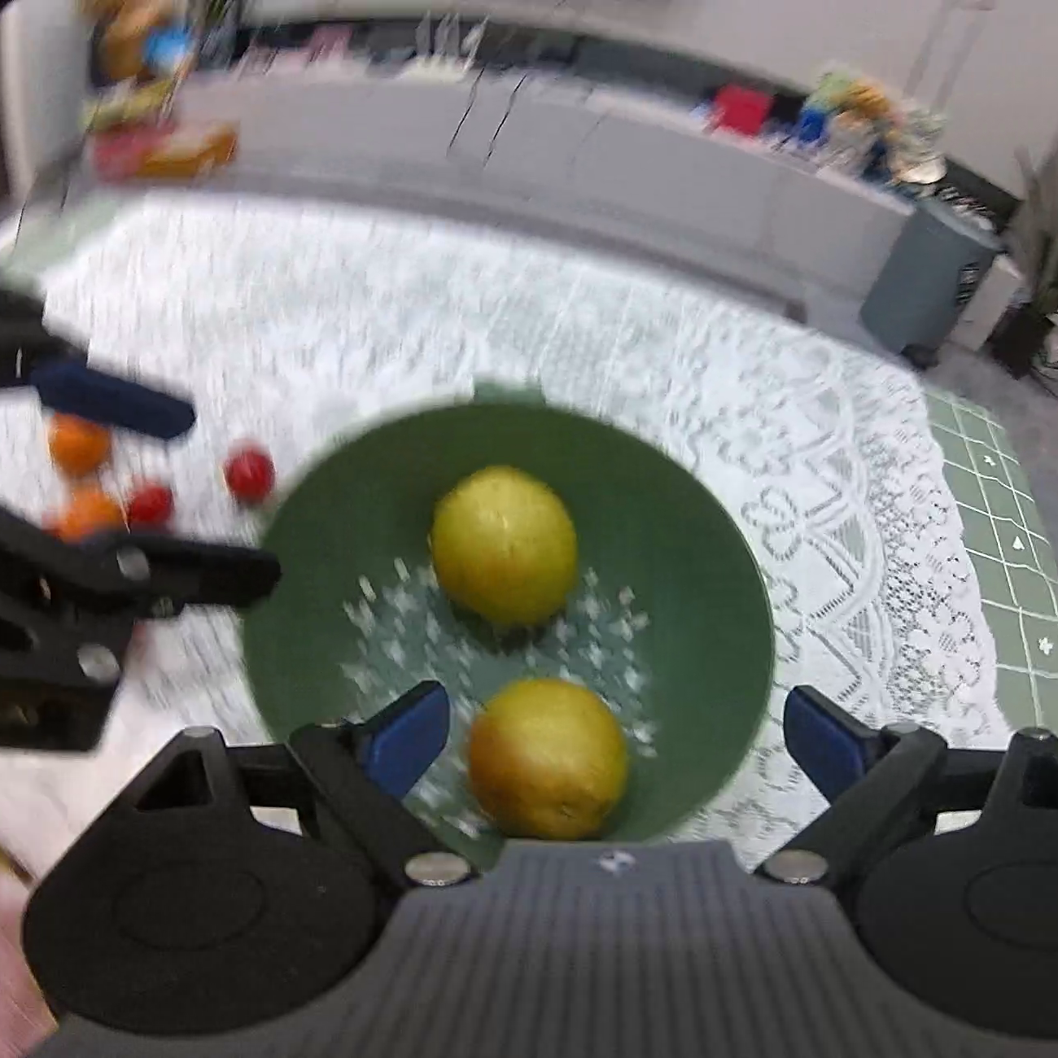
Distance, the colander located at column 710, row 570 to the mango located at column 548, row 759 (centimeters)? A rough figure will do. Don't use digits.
eleven centimetres
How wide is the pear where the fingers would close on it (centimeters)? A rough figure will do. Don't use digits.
seven centimetres
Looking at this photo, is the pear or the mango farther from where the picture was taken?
the pear
